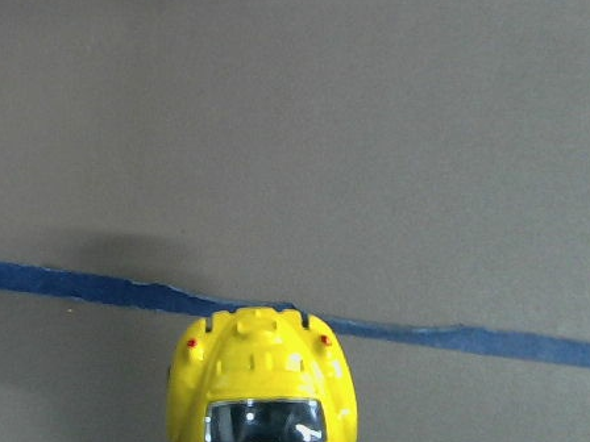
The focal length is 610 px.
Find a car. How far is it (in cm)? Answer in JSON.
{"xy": [262, 403], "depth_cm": 14.5}
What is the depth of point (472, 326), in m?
0.22
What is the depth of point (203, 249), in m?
0.22
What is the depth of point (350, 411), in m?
0.15
